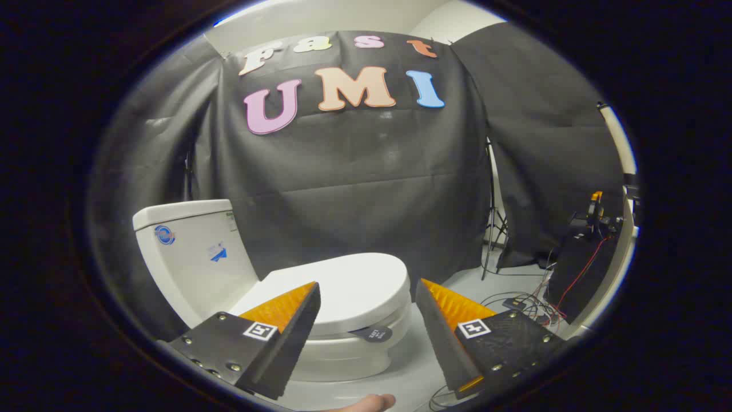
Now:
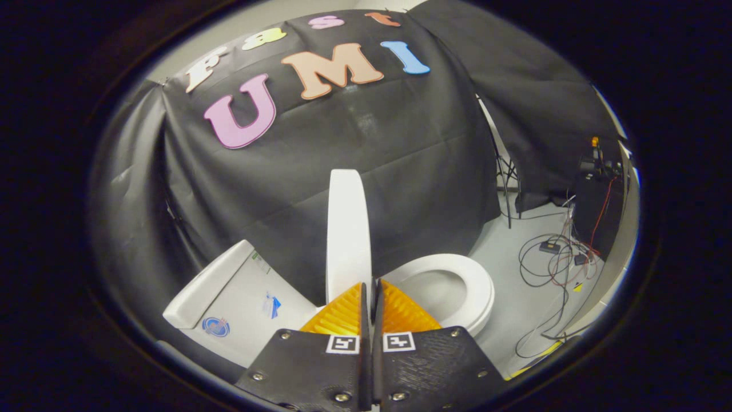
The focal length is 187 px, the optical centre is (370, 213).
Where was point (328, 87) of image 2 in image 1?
[343, 103]
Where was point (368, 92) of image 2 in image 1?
[376, 115]
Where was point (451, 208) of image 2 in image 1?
[419, 239]
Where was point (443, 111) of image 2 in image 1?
[442, 147]
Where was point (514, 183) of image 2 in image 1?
[504, 239]
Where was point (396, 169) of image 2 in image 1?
[375, 189]
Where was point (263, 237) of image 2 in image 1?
[248, 211]
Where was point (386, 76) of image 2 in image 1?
[398, 104]
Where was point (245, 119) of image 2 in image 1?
[272, 113]
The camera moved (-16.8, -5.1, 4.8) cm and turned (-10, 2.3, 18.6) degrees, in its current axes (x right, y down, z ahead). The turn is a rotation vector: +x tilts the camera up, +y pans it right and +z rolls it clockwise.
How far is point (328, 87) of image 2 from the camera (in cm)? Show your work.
In image 1: (343, 103)
Lens distortion: too large to triangulate
Depth by eye ~ 55.3 cm
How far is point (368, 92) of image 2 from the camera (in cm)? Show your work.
In image 1: (376, 115)
Lens distortion: too large to triangulate
Depth by eye ~ 60.3 cm
